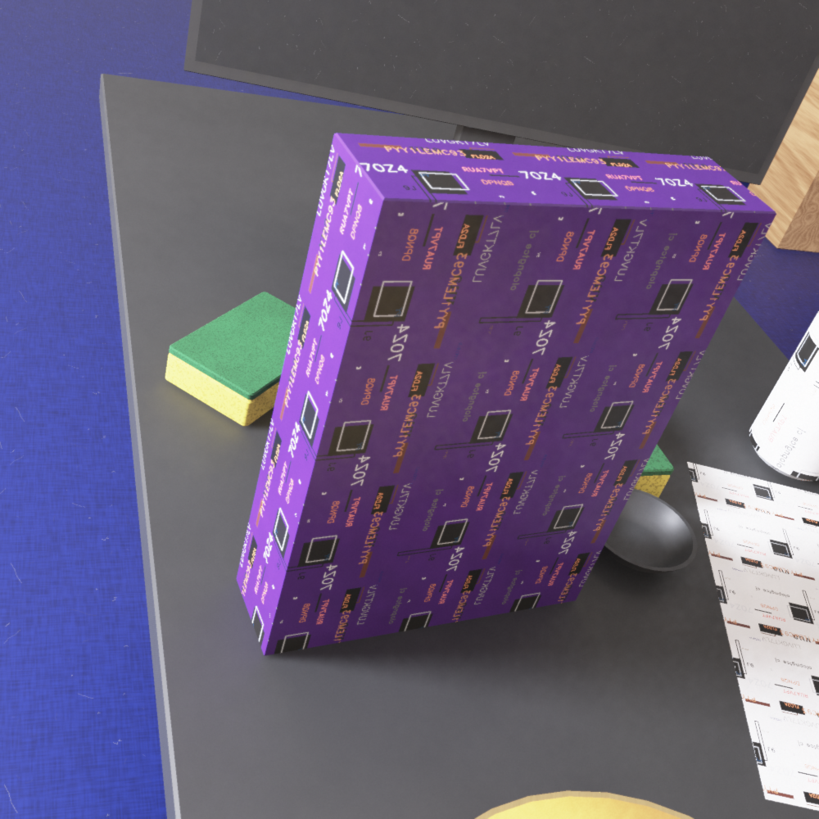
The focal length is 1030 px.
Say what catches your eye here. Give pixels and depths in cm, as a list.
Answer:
- bowl [651, 536]: 72.5 cm
- box [479, 376]: 48.7 cm

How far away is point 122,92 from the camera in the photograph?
3.558 ft

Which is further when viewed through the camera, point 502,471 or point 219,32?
point 219,32

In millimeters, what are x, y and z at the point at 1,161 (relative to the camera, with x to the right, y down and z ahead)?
(-839, -509, 2115)

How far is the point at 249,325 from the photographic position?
0.757 metres

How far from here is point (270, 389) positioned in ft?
2.350

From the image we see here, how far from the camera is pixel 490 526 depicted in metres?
0.570

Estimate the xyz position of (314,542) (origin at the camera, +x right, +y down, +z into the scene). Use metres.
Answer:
(-0.048, 0.067, 0.519)

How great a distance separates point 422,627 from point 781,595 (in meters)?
0.273

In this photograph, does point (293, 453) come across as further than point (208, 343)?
No

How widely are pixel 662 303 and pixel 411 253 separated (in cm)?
14.8

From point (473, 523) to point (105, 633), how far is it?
86.0 centimetres

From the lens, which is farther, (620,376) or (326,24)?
(326,24)

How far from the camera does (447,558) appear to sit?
22.59 inches

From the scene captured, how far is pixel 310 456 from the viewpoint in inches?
19.09

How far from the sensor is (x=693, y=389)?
904 mm

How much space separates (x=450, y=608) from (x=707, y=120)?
2.132 ft

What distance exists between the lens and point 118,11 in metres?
2.926
